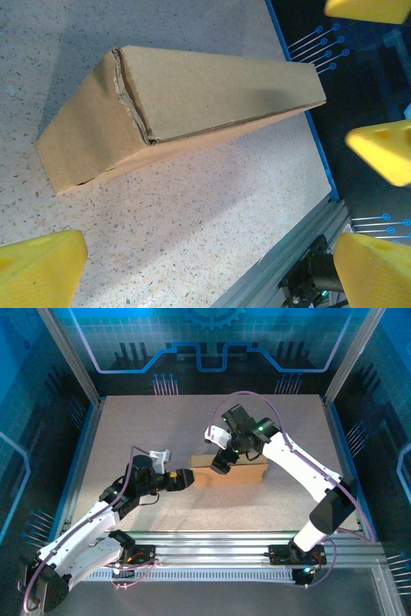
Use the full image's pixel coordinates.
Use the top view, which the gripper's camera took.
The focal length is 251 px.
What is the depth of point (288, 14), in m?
0.739
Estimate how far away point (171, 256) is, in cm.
28.7
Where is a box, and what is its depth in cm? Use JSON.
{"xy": [193, 103], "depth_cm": 13.9}
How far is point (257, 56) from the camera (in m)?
0.578
